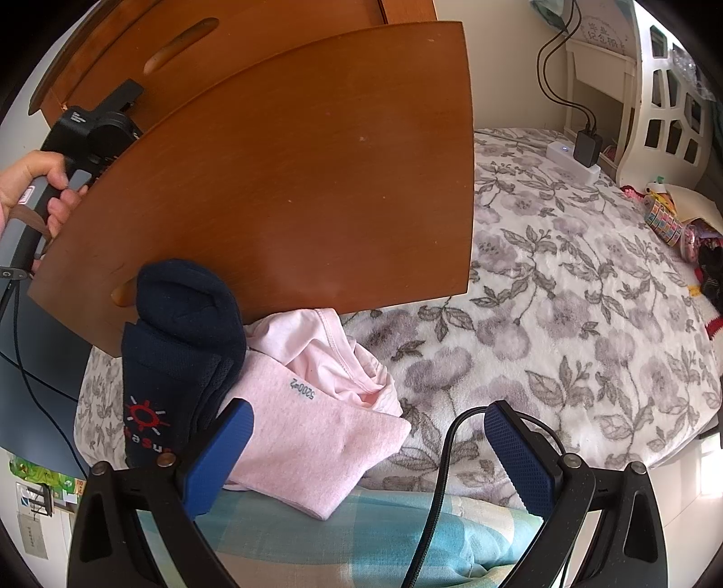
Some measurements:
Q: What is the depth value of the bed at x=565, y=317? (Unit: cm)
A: 25.5 centimetres
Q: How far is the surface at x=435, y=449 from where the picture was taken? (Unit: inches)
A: 8.9 inches
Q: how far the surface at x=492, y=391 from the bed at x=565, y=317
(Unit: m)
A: 0.126 metres
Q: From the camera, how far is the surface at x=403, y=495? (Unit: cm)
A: 15.6 centimetres
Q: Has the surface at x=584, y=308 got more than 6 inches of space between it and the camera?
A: yes
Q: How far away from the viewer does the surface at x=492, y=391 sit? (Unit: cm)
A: 24.0 centimetres
